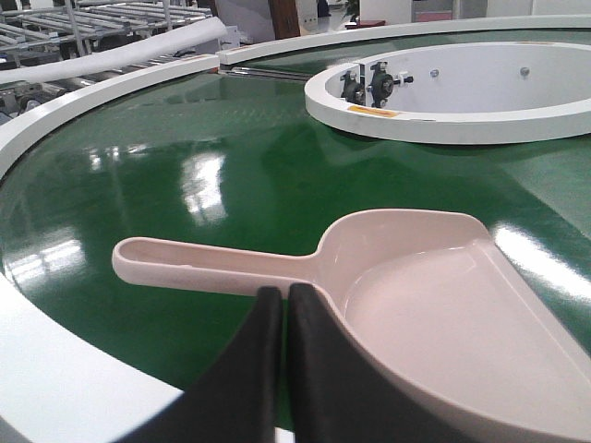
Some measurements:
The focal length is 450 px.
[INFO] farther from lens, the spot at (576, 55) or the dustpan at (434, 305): The spot at (576, 55)
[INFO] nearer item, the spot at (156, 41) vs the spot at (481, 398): The spot at (481, 398)
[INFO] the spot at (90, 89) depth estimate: 105.9cm
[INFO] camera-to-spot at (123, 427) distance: 22.5cm
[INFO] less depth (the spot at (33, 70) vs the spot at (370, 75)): The spot at (370, 75)
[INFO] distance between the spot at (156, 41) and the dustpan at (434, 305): 168.6cm
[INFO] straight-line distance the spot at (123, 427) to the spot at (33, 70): 173.3cm
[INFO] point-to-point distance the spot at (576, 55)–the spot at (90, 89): 105.4cm
